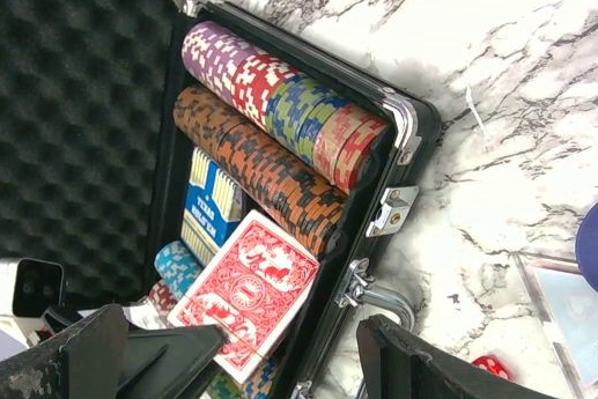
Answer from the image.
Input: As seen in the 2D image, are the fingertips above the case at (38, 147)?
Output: No.
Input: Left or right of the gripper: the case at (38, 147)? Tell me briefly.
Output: For the case at (38, 147), it's left.
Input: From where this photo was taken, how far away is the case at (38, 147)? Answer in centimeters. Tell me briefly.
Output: About 35.1 cm.
